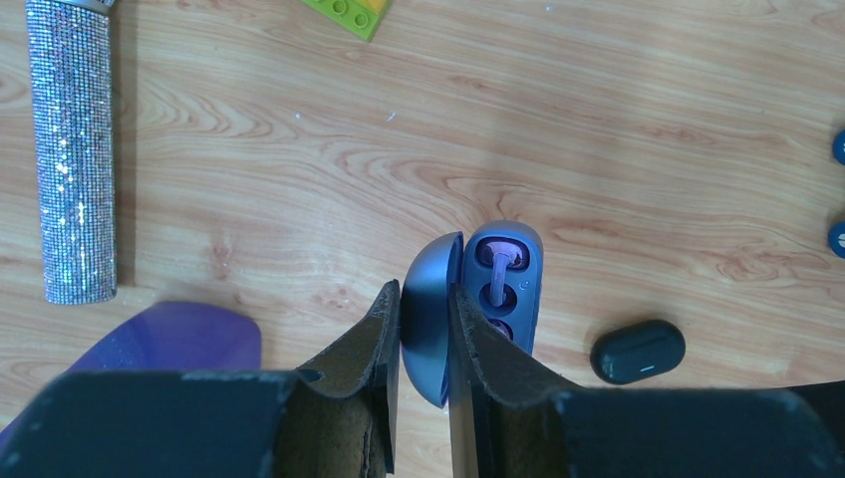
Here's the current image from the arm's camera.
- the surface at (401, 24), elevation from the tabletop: 0.00 meters
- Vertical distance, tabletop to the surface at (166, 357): 0.06 meters
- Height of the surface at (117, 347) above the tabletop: 0.06 meters
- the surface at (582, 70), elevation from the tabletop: 0.00 meters
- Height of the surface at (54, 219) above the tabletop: 0.04 meters
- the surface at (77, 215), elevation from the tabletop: 0.03 meters
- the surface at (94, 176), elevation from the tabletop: 0.03 meters
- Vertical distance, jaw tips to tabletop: 0.16 meters
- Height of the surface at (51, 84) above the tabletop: 0.04 meters
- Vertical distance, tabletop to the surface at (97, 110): 0.03 meters
